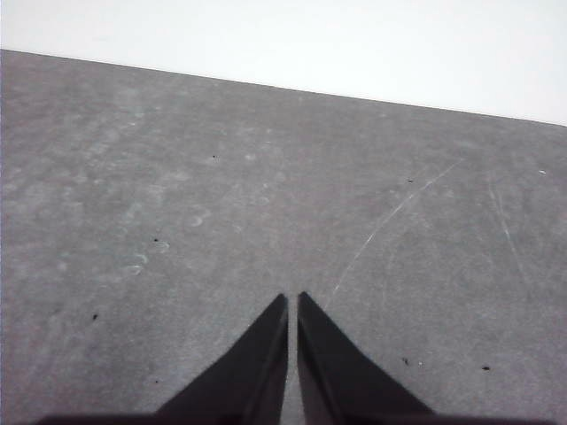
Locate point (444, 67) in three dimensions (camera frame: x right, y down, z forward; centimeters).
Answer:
(24.8, -23.2, 64.7)

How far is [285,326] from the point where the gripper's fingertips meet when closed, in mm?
18

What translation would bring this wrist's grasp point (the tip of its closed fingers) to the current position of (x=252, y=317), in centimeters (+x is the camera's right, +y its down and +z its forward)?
(-2.7, 4.1, 14.2)

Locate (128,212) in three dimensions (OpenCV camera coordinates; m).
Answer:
(-0.137, 0.001, 0.340)

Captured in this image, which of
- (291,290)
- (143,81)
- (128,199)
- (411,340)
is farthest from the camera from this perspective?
(143,81)

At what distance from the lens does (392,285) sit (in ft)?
1.015

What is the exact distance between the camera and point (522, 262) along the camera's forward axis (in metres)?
0.356

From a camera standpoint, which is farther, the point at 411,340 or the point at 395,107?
the point at 395,107

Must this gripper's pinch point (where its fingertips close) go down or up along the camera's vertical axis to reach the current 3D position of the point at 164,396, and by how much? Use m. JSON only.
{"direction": "down", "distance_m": 0.069}

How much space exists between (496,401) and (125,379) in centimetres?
21.3

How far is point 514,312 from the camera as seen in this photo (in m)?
0.302

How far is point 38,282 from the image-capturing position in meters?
0.265

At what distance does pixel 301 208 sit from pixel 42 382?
240 mm

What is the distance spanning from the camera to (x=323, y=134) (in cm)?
53.8

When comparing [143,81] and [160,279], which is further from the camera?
[143,81]

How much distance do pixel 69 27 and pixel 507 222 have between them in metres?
0.688

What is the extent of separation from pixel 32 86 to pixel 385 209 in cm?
49.6

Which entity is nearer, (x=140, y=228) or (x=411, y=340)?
(x=411, y=340)

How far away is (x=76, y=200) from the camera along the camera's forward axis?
34.5cm

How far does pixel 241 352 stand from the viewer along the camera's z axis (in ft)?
0.283

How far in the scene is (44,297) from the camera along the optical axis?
0.838 feet

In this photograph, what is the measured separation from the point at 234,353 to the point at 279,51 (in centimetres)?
62.9

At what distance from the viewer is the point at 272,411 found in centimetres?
9.2

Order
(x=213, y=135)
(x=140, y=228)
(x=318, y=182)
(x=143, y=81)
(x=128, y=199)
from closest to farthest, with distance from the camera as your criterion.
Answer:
(x=140, y=228)
(x=128, y=199)
(x=318, y=182)
(x=213, y=135)
(x=143, y=81)

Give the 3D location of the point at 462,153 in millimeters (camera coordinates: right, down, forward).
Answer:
(234, -78, 544)

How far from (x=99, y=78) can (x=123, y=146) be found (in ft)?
0.779

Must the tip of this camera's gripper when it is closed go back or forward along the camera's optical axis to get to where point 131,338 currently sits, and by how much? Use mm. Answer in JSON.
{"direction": "forward", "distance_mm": 116}
